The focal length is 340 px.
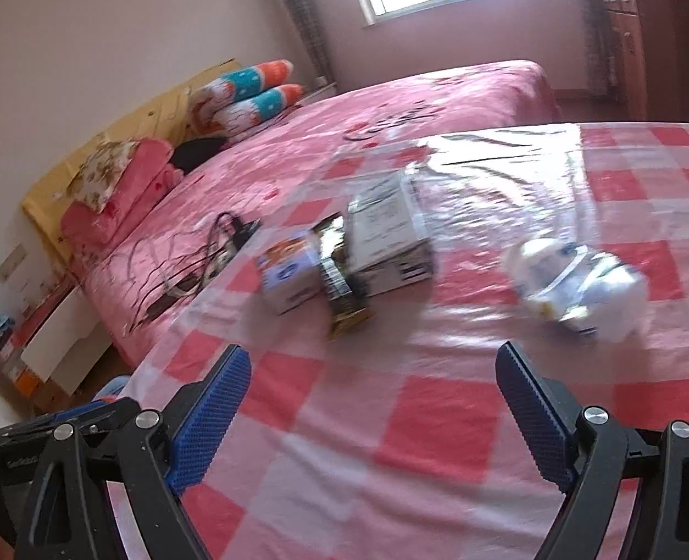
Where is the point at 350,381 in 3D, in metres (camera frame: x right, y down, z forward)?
(0.003, 0.061, 0.199)

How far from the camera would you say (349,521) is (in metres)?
0.13

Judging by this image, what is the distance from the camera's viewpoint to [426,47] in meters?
2.12

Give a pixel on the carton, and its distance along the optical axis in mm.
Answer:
(390, 234), 236 mm

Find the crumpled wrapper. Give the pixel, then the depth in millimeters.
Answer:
(577,283), 153 millimeters

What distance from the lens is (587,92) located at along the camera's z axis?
64.36 inches

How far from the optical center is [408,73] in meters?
2.36

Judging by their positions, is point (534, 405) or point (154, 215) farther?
point (154, 215)

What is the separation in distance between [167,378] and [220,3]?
3.02 m

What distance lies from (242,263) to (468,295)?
0.26m

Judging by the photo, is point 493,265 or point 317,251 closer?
point 493,265

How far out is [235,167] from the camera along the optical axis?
50.94 inches

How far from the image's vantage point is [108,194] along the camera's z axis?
126.9 cm

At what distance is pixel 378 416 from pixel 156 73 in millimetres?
2588

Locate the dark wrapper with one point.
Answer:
(341, 289)

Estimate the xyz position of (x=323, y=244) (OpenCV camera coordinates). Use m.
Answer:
(-0.018, -0.030, 0.289)

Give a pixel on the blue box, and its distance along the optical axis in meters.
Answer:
(292, 278), 0.263 meters

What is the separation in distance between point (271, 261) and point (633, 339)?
0.907 feet

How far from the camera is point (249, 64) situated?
2329mm

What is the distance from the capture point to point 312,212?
40.3cm

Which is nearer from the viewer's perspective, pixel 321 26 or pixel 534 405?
pixel 534 405
